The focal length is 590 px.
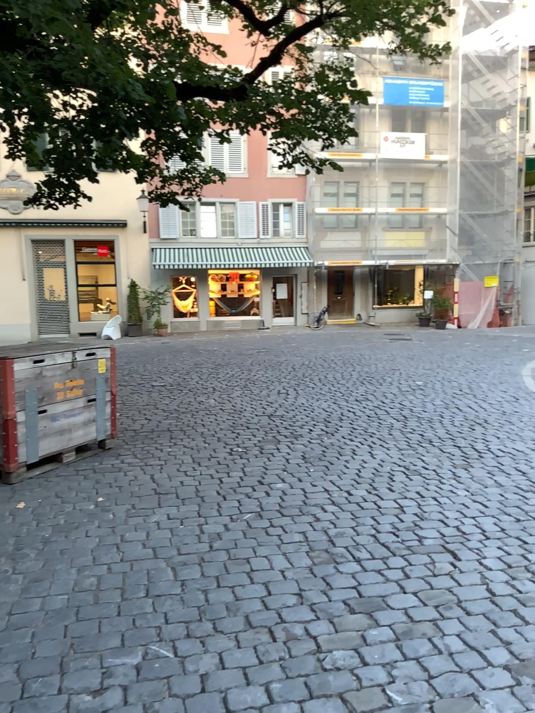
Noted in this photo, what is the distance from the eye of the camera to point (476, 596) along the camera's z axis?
9.02ft

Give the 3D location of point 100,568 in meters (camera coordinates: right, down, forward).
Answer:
(-0.85, 1.13, 3.04)

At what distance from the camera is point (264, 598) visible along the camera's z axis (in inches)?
107

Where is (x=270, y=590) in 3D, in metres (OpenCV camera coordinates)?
(0.02, 1.15, 2.81)

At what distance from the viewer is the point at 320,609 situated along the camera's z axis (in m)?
2.63

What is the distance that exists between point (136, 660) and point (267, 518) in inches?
60.2

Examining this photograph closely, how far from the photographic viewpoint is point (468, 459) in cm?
491

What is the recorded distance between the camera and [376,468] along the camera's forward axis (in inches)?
187

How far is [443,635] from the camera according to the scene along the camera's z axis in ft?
8.01

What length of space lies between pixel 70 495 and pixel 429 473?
2.68m

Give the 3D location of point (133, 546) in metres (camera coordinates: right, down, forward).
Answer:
(-0.74, 1.10, 3.30)

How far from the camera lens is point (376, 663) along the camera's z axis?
2.26 metres

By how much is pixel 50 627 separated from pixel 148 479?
1.97 metres

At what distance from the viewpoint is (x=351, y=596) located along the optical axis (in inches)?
108

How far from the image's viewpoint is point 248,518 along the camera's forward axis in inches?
146

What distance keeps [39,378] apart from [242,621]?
2.86 metres
